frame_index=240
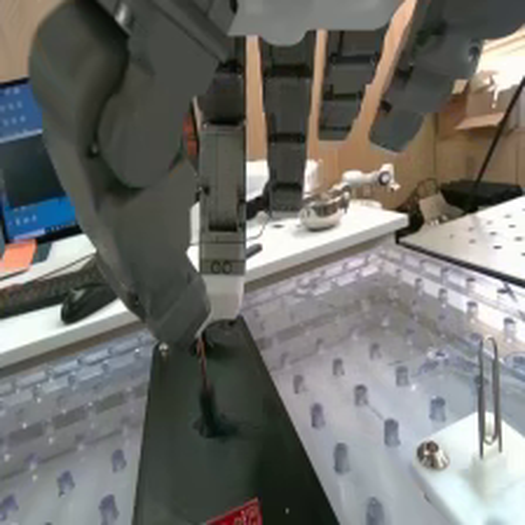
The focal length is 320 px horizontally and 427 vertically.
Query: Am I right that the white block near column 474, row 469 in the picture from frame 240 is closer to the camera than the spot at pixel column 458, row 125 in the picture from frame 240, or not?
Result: yes
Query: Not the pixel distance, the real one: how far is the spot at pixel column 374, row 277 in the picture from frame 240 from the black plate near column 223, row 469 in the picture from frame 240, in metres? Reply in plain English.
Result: The direct distance between the spot at pixel column 374, row 277 in the picture from frame 240 and the black plate near column 223, row 469 in the picture from frame 240 works out to 0.198 metres.
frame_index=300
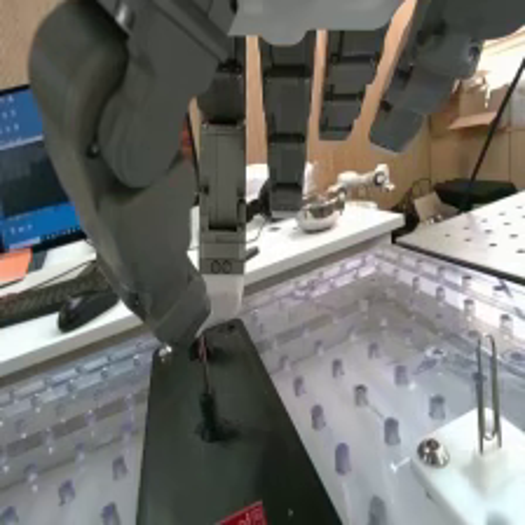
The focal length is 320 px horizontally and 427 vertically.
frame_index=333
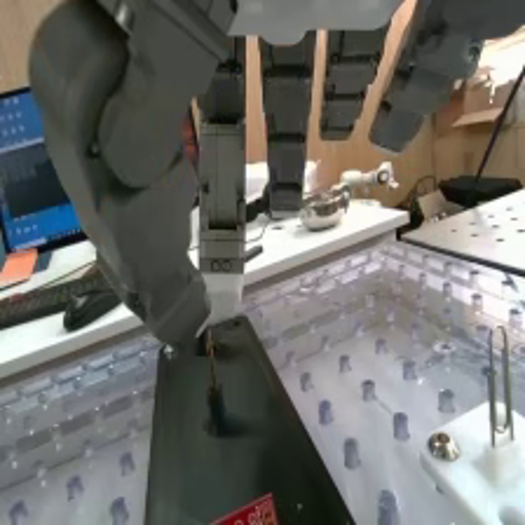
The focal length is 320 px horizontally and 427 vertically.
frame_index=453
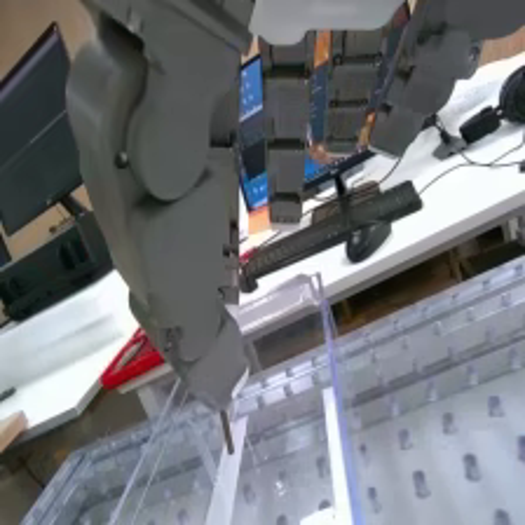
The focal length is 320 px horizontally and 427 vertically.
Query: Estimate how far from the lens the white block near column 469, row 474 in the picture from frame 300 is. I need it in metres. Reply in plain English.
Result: From the lens, the white block near column 469, row 474 in the picture from frame 300 is about 0.106 metres away.
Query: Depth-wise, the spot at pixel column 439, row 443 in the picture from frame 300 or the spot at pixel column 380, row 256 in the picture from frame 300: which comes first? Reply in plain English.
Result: Comparing the spot at pixel column 439, row 443 in the picture from frame 300 and the spot at pixel column 380, row 256 in the picture from frame 300, the smaller distance from the camera belongs to the spot at pixel column 439, row 443 in the picture from frame 300.
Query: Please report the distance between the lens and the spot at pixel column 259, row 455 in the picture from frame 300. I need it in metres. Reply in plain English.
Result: The image puts the spot at pixel column 259, row 455 in the picture from frame 300 at a depth of 0.133 metres.
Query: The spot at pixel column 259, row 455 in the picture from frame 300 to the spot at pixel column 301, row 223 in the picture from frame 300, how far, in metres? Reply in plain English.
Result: Straight-line distance, the spot at pixel column 259, row 455 in the picture from frame 300 to the spot at pixel column 301, row 223 in the picture from frame 300: 0.615 metres.
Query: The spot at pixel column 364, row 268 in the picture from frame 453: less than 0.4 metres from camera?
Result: no
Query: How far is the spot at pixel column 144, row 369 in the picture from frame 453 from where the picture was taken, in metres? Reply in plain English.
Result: The estimated depth of the spot at pixel column 144, row 369 in the picture from frame 453 from the camera is 0.625 metres.
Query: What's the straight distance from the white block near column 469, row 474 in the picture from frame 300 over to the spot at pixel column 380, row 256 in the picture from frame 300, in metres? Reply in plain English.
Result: The distance from the white block near column 469, row 474 in the picture from frame 300 to the spot at pixel column 380, row 256 in the picture from frame 300 is 0.227 metres.
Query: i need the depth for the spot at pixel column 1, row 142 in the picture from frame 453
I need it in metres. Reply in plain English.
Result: The camera sees the spot at pixel column 1, row 142 in the picture from frame 453 at a depth of 1.092 metres.
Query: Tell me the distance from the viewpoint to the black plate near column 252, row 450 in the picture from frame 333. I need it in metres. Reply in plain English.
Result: From where the picture was taken, the black plate near column 252, row 450 in the picture from frame 333 is about 0.135 metres away.
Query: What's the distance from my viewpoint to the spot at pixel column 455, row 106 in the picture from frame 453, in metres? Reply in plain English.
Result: Seen from the camera, the spot at pixel column 455, row 106 in the picture from frame 453 lies at a depth of 0.870 metres.
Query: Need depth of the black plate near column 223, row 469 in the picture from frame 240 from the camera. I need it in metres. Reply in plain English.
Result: The distance between the lens and the black plate near column 223, row 469 in the picture from frame 240 is 0.129 metres.
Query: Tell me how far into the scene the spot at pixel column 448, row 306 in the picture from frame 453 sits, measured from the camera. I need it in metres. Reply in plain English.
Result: Seen from the camera, the spot at pixel column 448, row 306 in the picture from frame 453 lies at a depth of 0.258 metres.
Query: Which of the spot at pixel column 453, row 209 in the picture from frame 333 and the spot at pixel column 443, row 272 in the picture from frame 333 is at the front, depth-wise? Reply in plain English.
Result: Between the spot at pixel column 453, row 209 in the picture from frame 333 and the spot at pixel column 443, row 272 in the picture from frame 333, the one closer to the camera is the spot at pixel column 443, row 272 in the picture from frame 333.
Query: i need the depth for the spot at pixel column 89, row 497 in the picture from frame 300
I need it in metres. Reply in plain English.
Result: From where the picture was taken, the spot at pixel column 89, row 497 in the picture from frame 300 is about 0.149 metres away.
